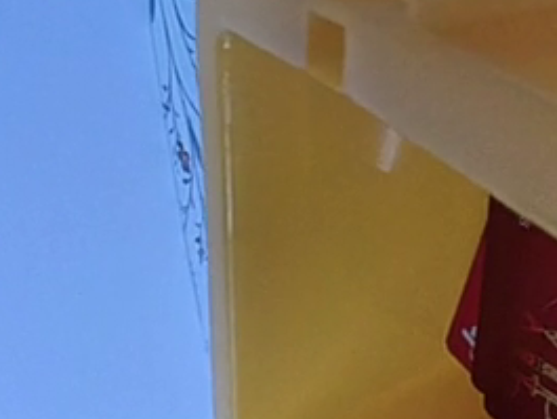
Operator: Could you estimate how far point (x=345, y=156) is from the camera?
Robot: 120 millimetres
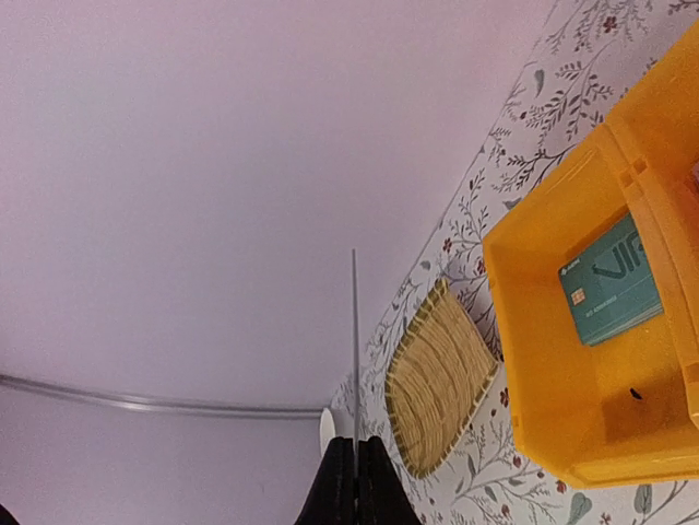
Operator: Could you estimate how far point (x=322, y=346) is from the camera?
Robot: 692 millimetres
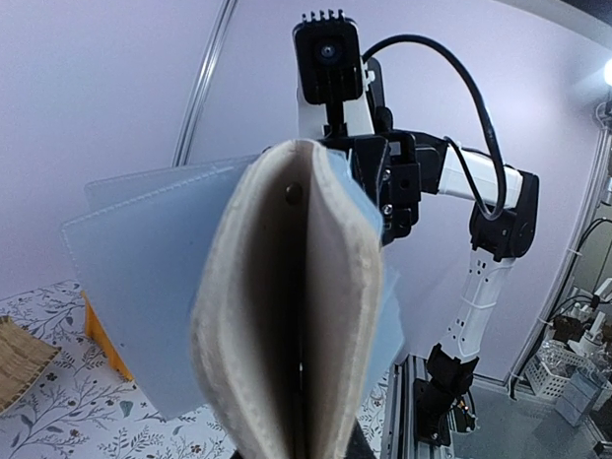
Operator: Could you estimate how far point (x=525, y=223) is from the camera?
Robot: 408 millimetres
